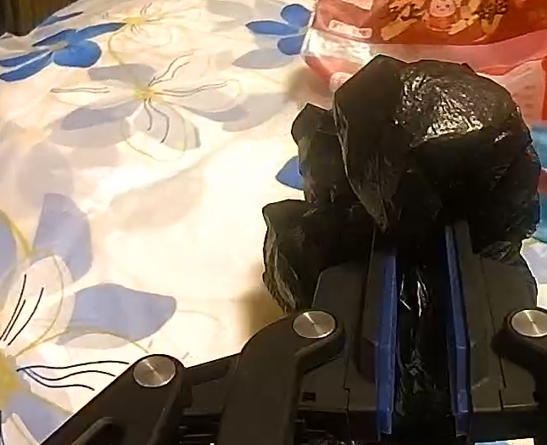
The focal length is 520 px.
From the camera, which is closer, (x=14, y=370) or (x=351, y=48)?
(x=14, y=370)

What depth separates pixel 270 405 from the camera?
0.07 metres

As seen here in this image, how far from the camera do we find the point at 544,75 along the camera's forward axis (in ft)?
0.67

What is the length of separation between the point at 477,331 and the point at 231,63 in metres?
0.28

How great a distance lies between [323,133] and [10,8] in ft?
3.58

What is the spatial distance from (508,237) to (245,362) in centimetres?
6.5

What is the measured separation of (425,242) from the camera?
100 mm

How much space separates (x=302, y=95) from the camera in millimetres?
294

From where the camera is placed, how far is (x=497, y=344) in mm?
75

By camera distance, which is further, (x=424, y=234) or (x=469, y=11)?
(x=469, y=11)

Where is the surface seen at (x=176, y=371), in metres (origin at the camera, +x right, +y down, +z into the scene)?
(-0.016, 0.024, 0.081)

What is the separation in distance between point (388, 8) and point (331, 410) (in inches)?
9.85

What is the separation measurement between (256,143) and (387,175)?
170 millimetres

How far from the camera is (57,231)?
7.86 inches

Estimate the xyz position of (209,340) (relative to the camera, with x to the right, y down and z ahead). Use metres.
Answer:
(-0.023, 0.040, 0.173)

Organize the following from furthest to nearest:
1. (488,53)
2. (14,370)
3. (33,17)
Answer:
1. (33,17)
2. (488,53)
3. (14,370)

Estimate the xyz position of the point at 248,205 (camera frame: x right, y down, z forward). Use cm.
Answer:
(-1.0, -0.7, 22.3)

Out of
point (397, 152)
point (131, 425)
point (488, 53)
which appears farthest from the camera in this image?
point (488, 53)

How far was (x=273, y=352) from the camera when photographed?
0.263 ft

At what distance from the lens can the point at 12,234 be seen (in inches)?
7.68

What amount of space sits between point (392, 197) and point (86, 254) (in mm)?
138

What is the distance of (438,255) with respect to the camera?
0.327 ft

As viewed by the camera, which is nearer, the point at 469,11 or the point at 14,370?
the point at 14,370
